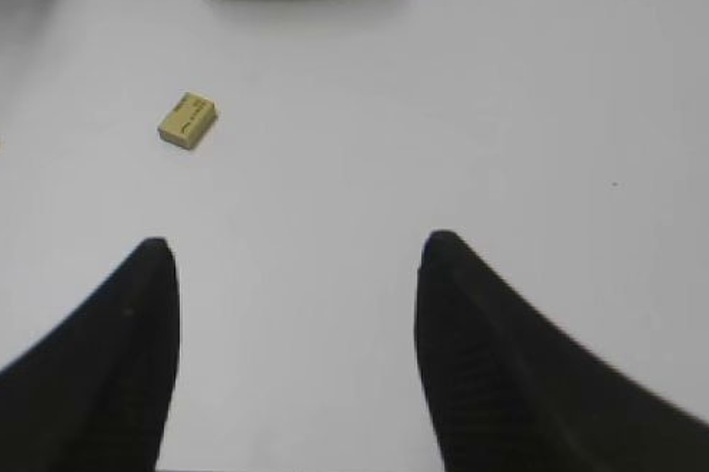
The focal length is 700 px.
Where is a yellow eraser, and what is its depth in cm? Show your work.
Pixel: (194, 114)
Opposite edges: (172, 142), (204, 100)
Span in the image = √((204 - 172)² + (142 - 100)²) = 53 px
Real span ≈ 3.2 cm
Distance from the camera = focal length · real span / span in the image = 700 · 3.2 / 53 = 42.3 cm
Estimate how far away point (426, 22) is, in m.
0.468
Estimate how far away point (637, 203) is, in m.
0.377
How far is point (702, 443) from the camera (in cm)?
6.4
